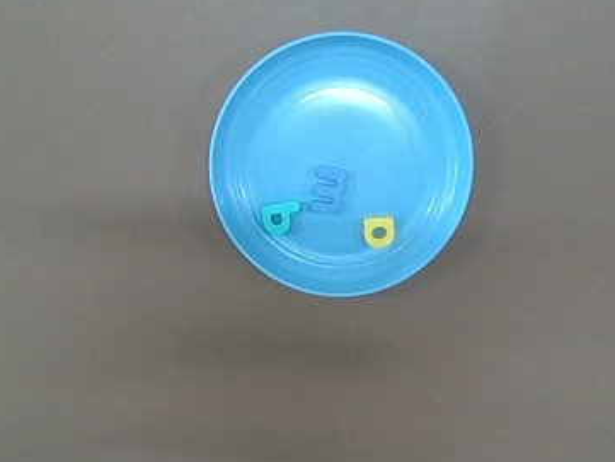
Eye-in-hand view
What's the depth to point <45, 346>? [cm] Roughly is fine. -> 56
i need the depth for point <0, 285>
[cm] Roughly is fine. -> 55
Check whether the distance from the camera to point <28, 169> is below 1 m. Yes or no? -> Yes.
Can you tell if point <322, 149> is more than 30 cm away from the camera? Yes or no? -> Yes.
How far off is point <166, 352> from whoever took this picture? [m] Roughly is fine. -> 0.56
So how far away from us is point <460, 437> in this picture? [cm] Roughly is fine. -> 58
